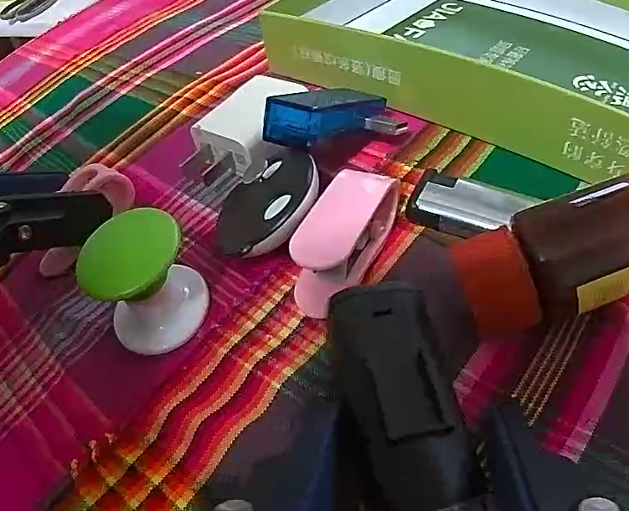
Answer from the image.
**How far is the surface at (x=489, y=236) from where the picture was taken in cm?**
12.5 cm

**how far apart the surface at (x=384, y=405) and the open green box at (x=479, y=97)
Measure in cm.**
12.5 cm

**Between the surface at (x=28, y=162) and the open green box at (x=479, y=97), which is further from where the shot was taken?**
the surface at (x=28, y=162)

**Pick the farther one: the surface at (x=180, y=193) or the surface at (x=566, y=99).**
the surface at (x=180, y=193)

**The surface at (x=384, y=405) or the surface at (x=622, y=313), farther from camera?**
the surface at (x=622, y=313)

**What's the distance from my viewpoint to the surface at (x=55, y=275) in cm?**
18.0 cm

